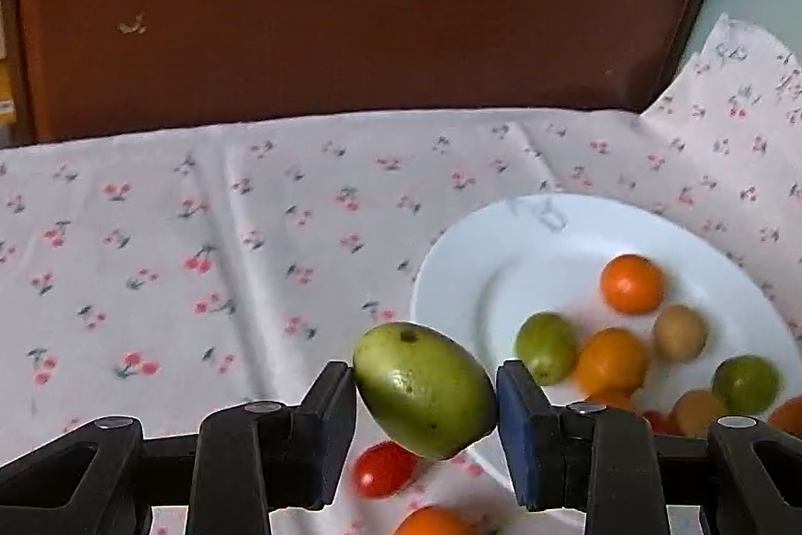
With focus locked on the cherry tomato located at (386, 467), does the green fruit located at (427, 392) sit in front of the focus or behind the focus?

in front of the focus

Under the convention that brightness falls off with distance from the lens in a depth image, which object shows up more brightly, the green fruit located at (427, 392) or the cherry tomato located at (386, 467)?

the green fruit

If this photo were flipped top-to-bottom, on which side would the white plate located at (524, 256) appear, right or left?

right

